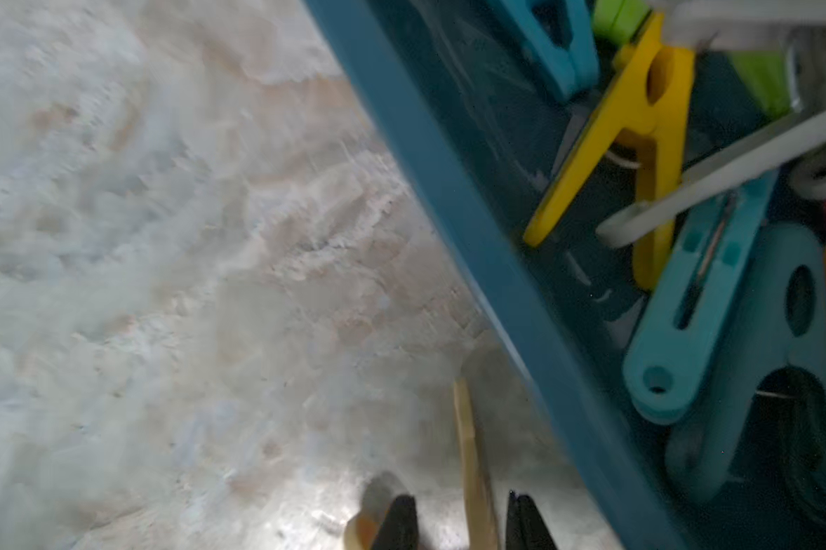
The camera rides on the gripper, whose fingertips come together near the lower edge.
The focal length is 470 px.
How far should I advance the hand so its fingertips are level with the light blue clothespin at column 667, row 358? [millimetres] 12 mm.
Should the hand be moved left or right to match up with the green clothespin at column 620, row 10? Right.
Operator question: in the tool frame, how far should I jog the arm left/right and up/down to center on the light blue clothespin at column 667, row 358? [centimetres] Right 4.3 cm, up 2.9 cm.
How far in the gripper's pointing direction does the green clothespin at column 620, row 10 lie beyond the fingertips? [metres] 0.052 m.
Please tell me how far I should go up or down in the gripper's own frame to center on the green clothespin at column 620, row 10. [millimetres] Up 86 mm.
